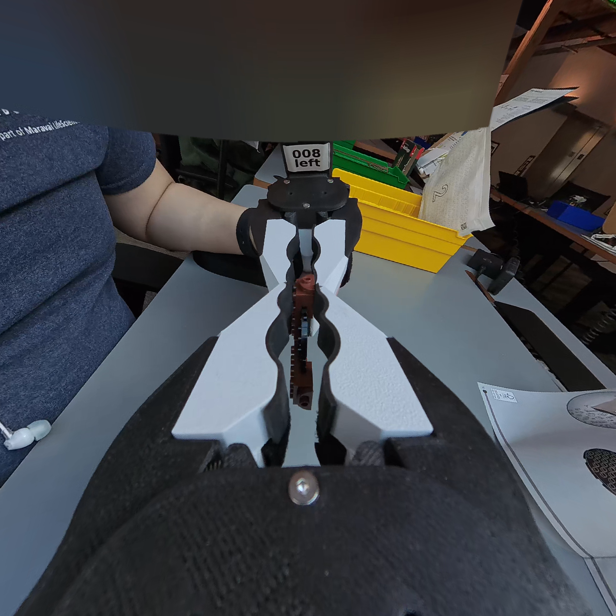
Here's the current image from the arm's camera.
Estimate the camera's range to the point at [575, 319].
191.8 centimetres

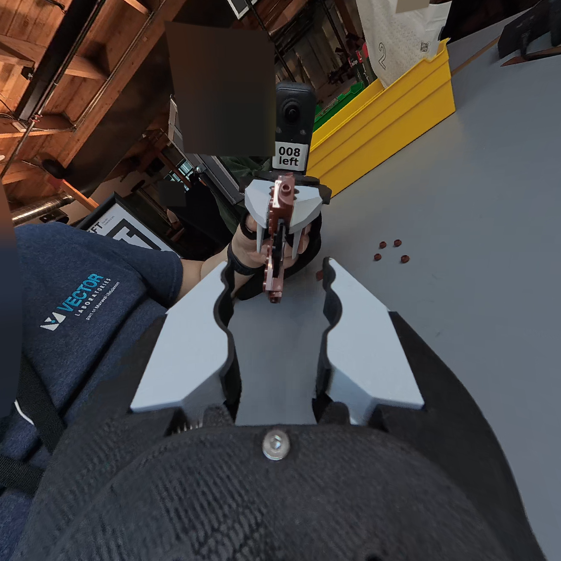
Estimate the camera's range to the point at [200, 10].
360.5 centimetres

